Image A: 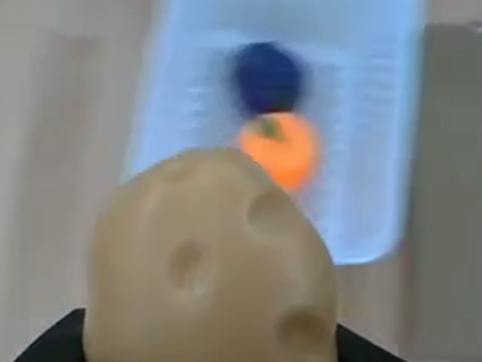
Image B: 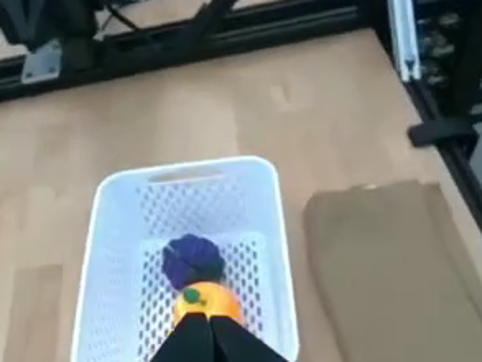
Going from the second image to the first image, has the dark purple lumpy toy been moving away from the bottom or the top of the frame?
The bottom.

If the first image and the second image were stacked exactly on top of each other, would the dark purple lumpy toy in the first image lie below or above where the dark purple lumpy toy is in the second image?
Above.

